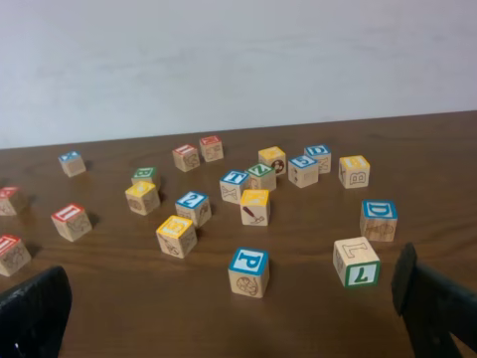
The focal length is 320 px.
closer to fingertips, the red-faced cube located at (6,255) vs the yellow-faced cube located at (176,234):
The yellow-faced cube
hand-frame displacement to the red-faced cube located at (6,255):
Left by 0.241 m, then down by 0.147 m, then forward by 0.204 m
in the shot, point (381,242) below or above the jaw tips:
Above
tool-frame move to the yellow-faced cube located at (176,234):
Left by 0.056 m, then down by 0.120 m, then forward by 0.206 m
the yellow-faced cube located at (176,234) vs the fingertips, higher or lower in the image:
Higher
